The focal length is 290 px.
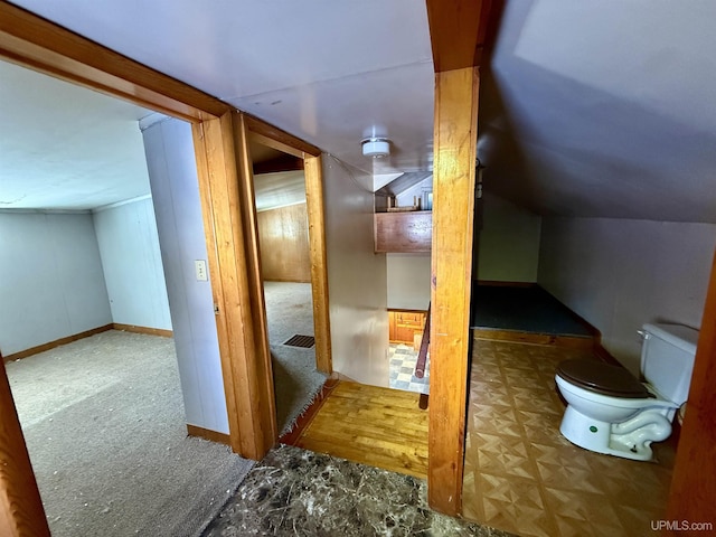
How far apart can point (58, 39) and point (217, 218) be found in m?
0.76

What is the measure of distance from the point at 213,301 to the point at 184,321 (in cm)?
31

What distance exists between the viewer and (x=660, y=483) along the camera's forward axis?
1467 mm

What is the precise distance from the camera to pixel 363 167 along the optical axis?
3207mm

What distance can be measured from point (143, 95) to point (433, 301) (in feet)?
4.59

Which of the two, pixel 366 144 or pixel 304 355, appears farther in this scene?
pixel 304 355

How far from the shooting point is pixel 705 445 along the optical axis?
428mm

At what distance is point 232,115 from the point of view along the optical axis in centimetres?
142

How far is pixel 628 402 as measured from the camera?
1.54m

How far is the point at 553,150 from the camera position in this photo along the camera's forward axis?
5.50 ft

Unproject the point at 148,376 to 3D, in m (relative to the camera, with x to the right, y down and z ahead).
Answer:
(-1.96, 1.01, 2.67)

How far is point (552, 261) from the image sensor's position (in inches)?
163

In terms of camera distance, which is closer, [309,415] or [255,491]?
[255,491]

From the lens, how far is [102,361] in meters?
3.03

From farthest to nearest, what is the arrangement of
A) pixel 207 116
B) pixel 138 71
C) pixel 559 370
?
pixel 559 370 > pixel 207 116 > pixel 138 71

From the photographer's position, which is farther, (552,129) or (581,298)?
(581,298)

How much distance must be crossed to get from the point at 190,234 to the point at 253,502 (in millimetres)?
1405

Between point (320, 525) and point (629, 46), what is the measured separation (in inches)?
78.5

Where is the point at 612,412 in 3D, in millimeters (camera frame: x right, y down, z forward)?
(1405, 794, 1578)

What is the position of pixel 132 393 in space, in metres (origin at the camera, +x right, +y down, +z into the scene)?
(-1.89, 1.05, 2.40)

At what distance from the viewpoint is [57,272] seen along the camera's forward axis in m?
3.43

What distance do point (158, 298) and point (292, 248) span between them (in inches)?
138

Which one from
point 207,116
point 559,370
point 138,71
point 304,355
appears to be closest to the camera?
point 138,71
